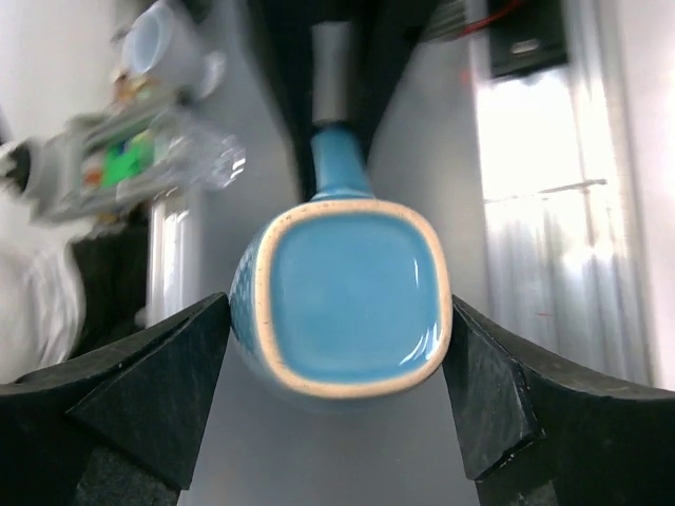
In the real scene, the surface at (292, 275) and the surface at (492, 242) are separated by 11 inches, point to point.
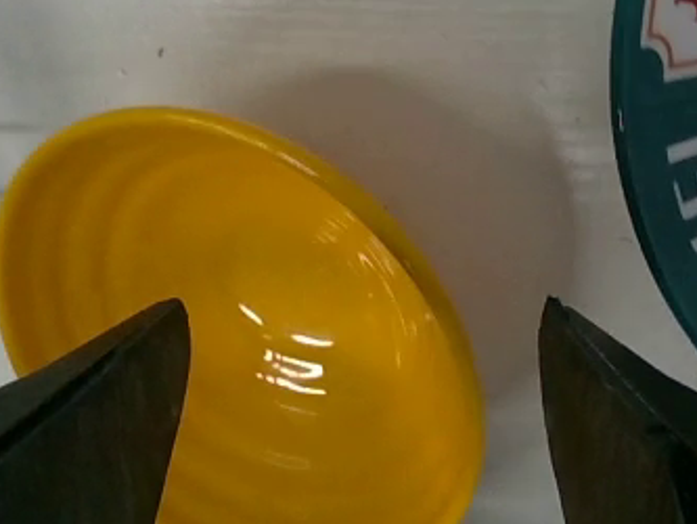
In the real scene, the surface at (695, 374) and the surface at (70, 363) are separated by 6 inches, point to point.
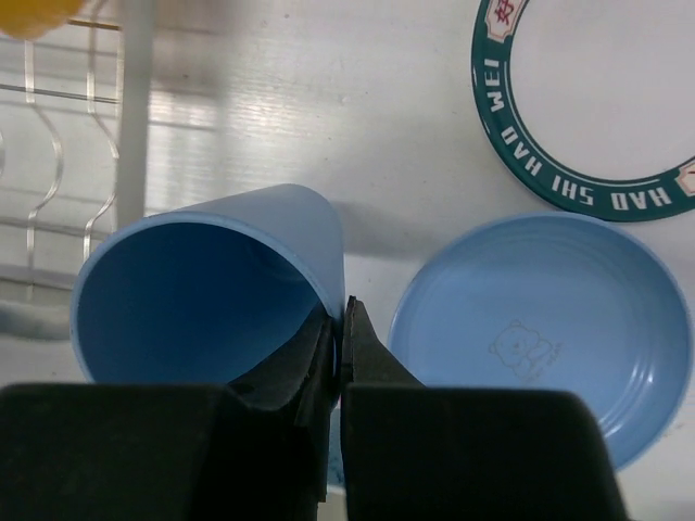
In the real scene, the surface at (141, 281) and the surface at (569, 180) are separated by 10 inches, point to point.
